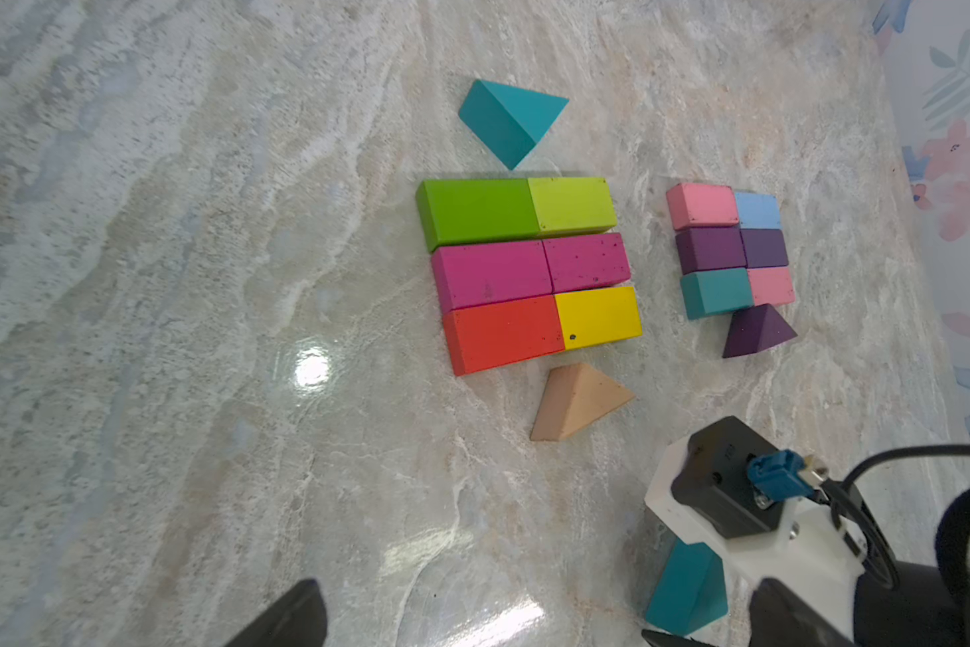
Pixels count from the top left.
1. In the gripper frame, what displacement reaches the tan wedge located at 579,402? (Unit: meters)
right 0.019, down 0.039, forward 0.126
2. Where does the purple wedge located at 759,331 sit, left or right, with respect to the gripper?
right
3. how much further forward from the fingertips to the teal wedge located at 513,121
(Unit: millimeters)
193
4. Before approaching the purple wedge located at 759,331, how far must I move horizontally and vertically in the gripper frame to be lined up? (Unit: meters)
right 0.158, down 0.050
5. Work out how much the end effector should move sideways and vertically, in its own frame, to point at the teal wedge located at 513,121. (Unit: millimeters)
left 14, up 79
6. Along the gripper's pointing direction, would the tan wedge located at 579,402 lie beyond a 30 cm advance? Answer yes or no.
no
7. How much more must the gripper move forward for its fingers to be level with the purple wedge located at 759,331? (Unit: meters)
0.228
